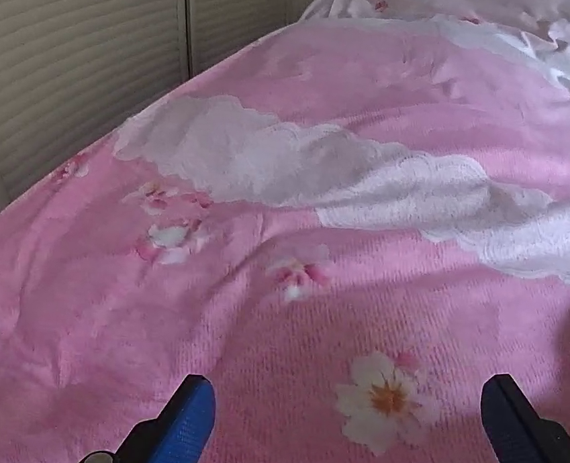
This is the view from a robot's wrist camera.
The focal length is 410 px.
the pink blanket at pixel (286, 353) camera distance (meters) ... 0.259
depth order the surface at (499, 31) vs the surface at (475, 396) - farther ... surface at (499, 31)
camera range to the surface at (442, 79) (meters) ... 0.495
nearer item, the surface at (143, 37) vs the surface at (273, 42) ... surface at (273, 42)
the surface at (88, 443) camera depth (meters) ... 0.214
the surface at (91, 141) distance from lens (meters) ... 1.149
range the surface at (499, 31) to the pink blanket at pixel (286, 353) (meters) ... 0.635
